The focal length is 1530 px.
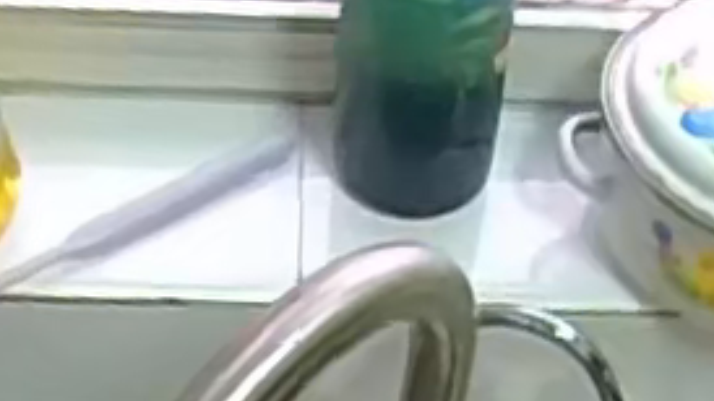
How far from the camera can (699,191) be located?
23.74 inches

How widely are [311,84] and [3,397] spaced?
227mm

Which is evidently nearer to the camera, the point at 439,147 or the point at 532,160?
the point at 439,147

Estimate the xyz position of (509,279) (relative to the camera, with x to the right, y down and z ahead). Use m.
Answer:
(0.074, 0.039, 0.741)

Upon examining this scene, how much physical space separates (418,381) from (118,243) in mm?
191

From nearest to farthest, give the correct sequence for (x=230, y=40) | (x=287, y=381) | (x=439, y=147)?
(x=287, y=381)
(x=439, y=147)
(x=230, y=40)

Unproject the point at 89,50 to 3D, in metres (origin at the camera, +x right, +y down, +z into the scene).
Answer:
(-0.123, -0.069, 0.706)

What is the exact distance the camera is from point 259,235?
0.682 meters

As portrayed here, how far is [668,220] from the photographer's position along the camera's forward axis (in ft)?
2.018

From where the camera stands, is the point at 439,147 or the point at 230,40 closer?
the point at 439,147

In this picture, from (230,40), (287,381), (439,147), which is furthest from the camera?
(230,40)

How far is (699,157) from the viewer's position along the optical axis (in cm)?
59.9

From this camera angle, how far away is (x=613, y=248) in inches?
25.67

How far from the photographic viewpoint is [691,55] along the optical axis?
638 mm

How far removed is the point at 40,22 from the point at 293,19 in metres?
0.114

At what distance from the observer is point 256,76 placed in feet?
2.349

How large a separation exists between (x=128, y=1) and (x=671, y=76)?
0.808 ft

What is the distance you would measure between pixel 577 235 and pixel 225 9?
19.3 centimetres

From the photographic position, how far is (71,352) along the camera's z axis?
2.577ft

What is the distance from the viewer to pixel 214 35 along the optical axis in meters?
0.709

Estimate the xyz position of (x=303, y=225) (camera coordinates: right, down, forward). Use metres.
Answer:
(-0.025, 0.011, 0.705)

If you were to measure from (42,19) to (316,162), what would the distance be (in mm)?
141
